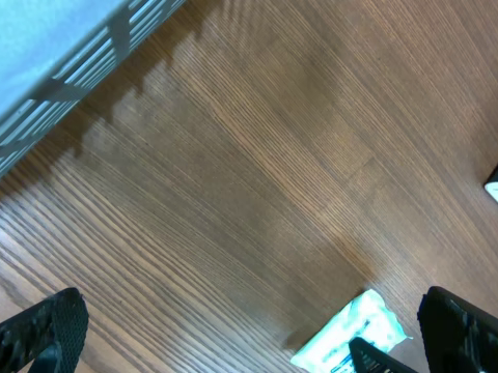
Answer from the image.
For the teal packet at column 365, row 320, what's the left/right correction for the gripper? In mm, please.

Right by 130 millimetres.

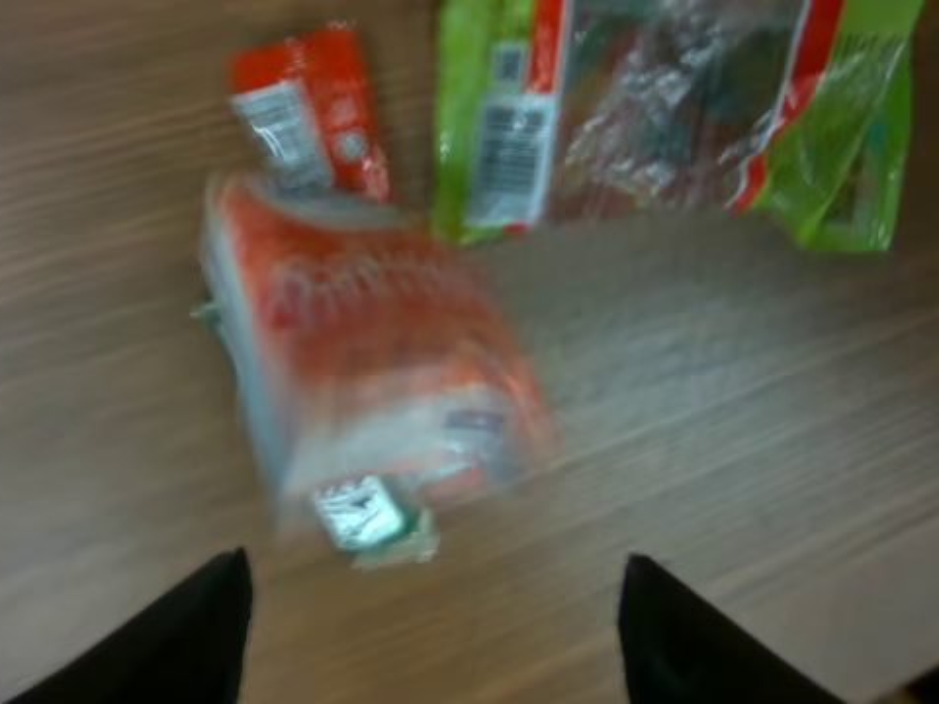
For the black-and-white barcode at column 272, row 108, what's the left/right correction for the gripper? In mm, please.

Left by 46 millimetres.

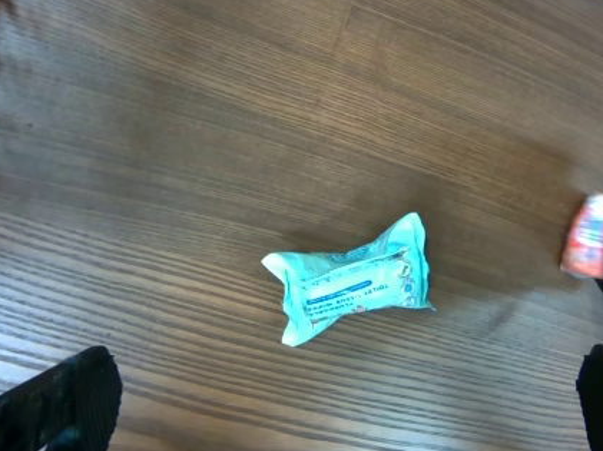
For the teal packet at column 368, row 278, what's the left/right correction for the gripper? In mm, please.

Right by 11 millimetres.

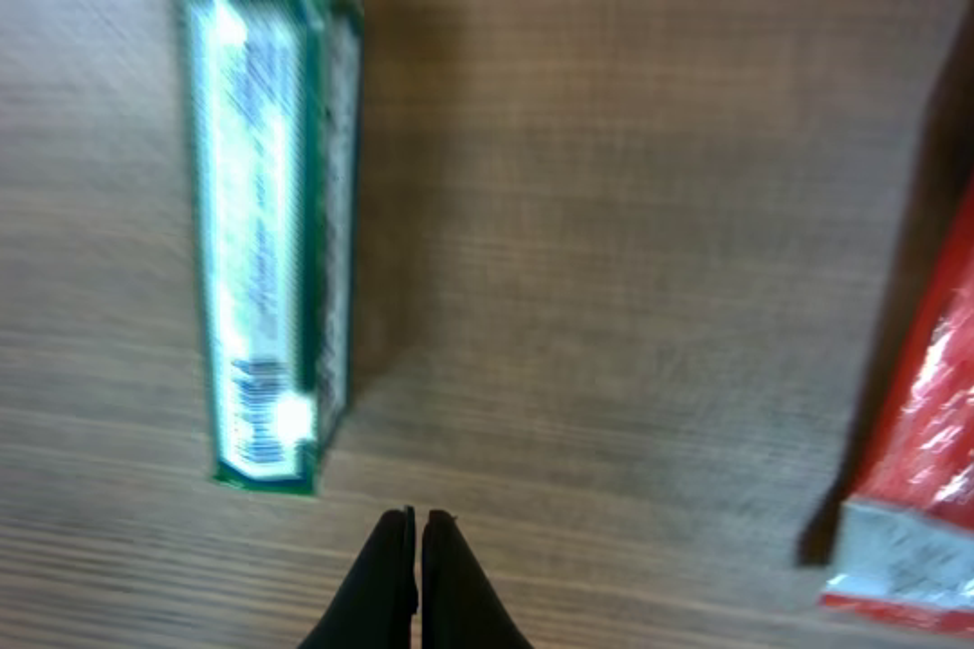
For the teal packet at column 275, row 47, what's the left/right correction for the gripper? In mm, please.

Left by 21 millimetres.

